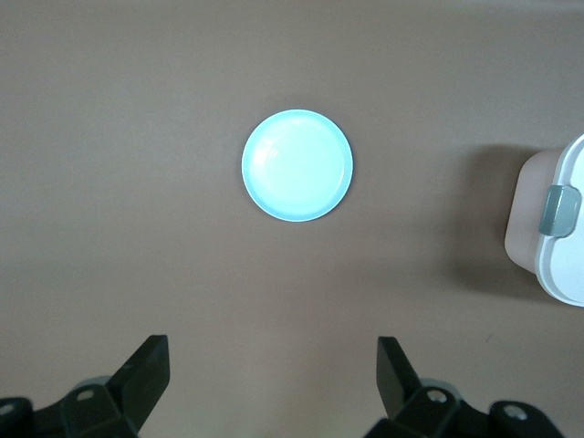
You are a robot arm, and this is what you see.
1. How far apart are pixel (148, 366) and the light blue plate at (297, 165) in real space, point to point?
0.500 metres.
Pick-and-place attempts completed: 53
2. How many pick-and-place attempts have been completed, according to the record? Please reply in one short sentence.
A total of 53 pick-and-place attempts have been completed.
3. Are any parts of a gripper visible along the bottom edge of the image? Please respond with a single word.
Yes
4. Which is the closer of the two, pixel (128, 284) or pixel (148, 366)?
Pixel (148, 366).
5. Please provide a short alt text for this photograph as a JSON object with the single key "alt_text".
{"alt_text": "A robot gripper above a plain surface holding a round light blue item and a partly visible lidded container"}
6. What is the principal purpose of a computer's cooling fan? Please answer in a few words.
Removing heat from components
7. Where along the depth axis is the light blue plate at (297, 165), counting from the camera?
0.603 metres.
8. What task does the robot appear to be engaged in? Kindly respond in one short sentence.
The robot appears to be positioning its open gripper to manipulate items on the surface.
